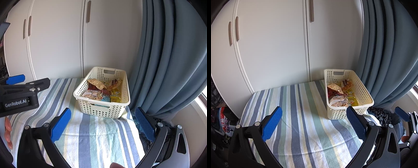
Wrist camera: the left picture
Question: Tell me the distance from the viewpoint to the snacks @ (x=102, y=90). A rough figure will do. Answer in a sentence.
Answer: I'd say 14 inches.

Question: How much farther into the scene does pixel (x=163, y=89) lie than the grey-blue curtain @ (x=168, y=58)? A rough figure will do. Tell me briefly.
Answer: 3 inches behind.

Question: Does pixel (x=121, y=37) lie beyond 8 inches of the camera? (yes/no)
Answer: Yes

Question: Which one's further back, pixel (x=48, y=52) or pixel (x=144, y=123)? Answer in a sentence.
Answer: Pixel (x=48, y=52) lies farther out.

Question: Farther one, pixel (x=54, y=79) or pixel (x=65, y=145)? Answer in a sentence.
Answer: It's pixel (x=54, y=79).

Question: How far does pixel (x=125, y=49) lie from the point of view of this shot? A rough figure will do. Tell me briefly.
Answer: Approximately 20 inches.

